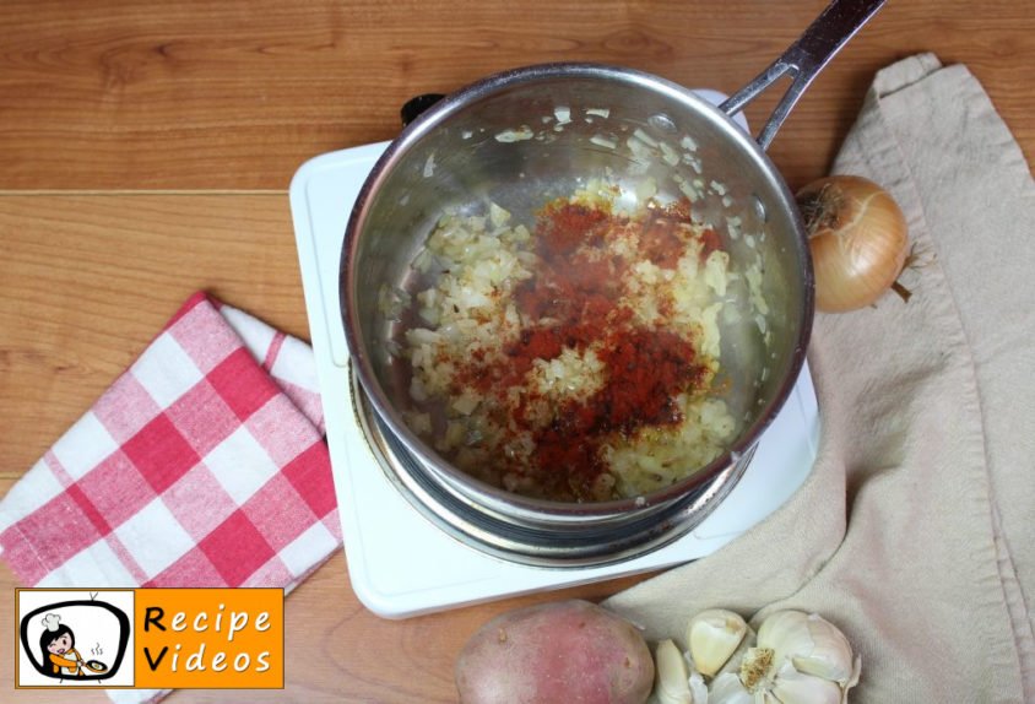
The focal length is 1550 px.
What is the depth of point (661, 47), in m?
0.990
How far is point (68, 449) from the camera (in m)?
0.902
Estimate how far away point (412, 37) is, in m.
0.991
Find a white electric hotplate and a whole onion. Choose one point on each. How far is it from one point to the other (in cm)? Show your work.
White electric hotplate: at (412, 540), depth: about 83.5 cm
Whole onion: at (852, 241), depth: about 87.2 cm
Gap across the image: about 29.6 cm
Depth gap = 87.2 - 83.5 = 3.7 cm
Straight-line distance = sqrt(gap across the image^2 + depth gap^2) = sqrt(29.6^2 + 3.7^2) = 29.8 cm
